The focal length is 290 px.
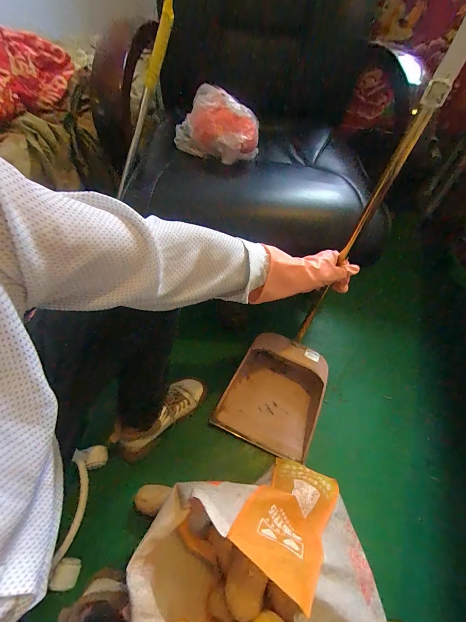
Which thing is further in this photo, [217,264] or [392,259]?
[392,259]

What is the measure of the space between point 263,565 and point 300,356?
0.470 metres

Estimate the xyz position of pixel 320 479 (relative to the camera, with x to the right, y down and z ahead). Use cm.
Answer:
(19.4, 37.4, 64.0)

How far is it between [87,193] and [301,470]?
673 millimetres

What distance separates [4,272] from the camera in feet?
0.744

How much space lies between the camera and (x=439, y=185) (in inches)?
52.98

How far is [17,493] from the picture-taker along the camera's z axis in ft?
0.764

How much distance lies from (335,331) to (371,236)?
1.581 ft

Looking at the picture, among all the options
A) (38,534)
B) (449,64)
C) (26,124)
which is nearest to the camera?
(38,534)

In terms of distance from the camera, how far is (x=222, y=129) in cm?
59.9

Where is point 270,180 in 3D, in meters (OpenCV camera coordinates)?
(0.083, -0.289, 0.643)

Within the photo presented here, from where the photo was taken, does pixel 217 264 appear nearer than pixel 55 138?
Yes

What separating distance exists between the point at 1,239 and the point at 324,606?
2.115ft

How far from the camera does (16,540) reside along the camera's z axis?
0.828ft

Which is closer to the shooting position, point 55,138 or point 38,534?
point 38,534

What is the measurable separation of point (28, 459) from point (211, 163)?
646 mm

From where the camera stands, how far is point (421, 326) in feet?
2.818

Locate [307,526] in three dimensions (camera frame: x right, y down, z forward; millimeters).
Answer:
(139, 403, 542)

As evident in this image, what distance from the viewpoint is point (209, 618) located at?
0.519 metres

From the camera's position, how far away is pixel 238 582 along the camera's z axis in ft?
1.803

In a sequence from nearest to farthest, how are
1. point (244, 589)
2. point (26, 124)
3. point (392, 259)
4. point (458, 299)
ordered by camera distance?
point (244, 589) → point (26, 124) → point (458, 299) → point (392, 259)

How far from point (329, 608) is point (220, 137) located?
0.863 metres

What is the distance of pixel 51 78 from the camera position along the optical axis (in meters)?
0.750
